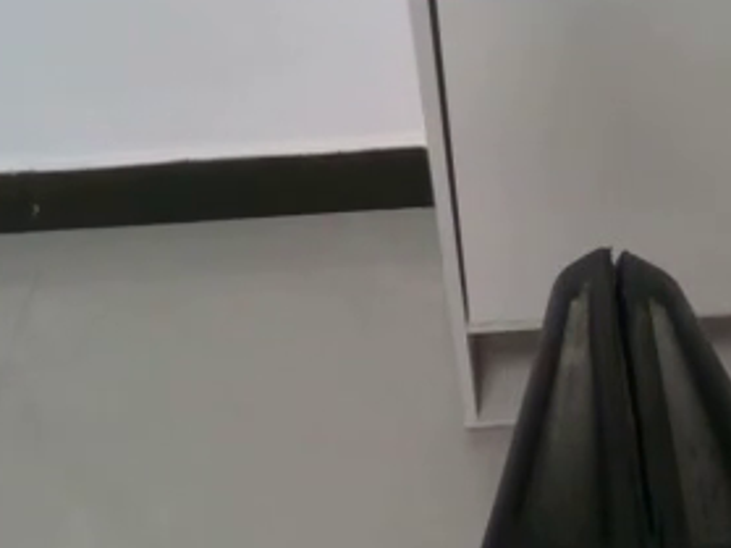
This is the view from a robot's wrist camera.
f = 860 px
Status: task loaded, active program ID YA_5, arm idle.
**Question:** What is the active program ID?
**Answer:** The active program ID is YA_5.

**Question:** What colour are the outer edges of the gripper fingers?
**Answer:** Black

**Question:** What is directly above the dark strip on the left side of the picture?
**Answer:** A plain white surface is directly above the dark strip.

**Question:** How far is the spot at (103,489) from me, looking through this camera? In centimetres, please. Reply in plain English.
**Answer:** The depth is 75.4 centimeters.

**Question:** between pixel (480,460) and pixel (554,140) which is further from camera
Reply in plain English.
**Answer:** It's pixel (480,460).

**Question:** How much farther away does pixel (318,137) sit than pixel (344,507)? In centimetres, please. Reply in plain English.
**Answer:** It's 12.8 centimeters farther away.

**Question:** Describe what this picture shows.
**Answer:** A tilted, slightly blurry view shows a plain grey surface, a dark strip below a white area, a pale flat panel on the right, and two dark gripper fingers in the lower right.

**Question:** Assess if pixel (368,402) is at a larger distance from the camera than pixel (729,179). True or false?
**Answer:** true

